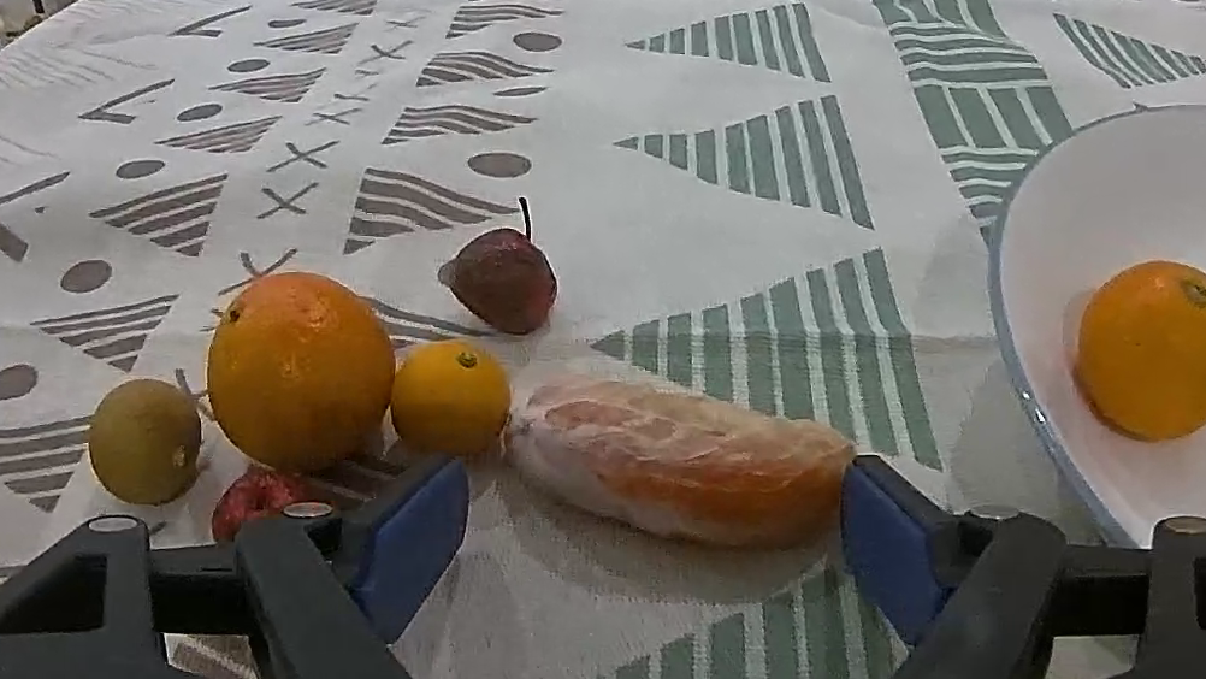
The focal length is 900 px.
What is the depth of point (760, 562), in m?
0.16
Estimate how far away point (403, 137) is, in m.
0.28
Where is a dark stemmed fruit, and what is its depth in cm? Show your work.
Pixel: (503, 279)
Edge pixels: (479, 234), (549, 317)
Apparent size = √((549 - 479)² + (317 - 234)²) = 109 px
Physical size ≈ 2.5 cm
Depth = focal length · physical size / apparent size = 900 · 2.5 / 109 = 20.6 cm
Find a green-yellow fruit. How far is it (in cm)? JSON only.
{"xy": [145, 440], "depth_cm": 16.1}
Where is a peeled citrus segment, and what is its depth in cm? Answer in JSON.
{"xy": [681, 458], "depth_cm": 16.0}
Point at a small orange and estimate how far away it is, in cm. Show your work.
Pixel: (451, 397)
Edge pixels: (393, 391), (510, 406)
Apparent size = √((510 - 393)² + (406 - 391)²) = 118 px
Physical size ≈ 2.4 cm
Depth = focal length · physical size / apparent size = 900 · 2.4 / 118 = 18.3 cm
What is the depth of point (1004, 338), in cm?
15.4
